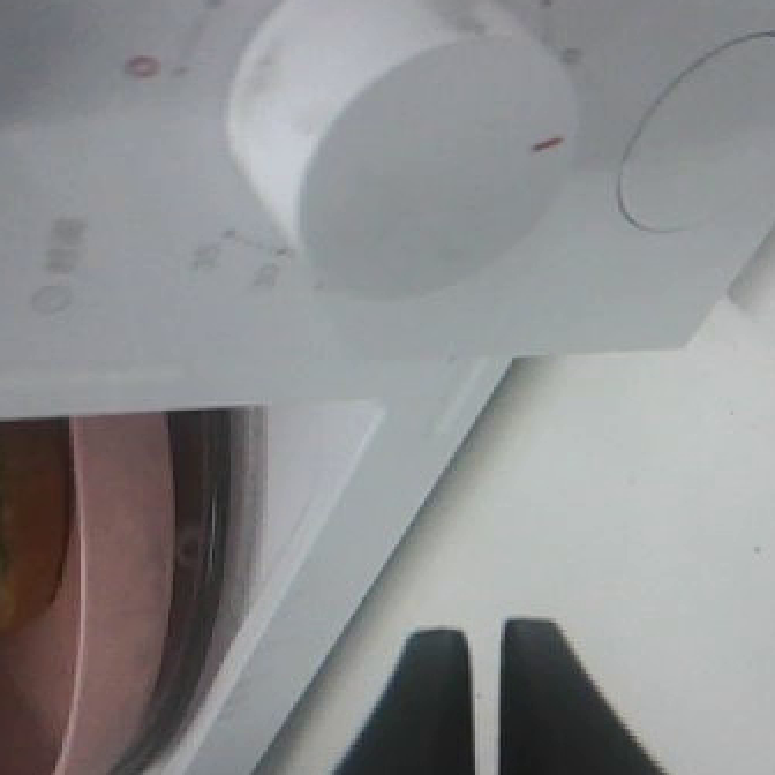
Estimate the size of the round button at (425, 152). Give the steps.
Real size ~ 3.9 cm
Opposite edges: (287, 1), (511, 247)
Size in pixels = sqrt((511 - 287)**2 + (247 - 1)**2) = 333 px
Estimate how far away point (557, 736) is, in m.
0.092
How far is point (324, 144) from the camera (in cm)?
11.5
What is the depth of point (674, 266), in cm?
18.8
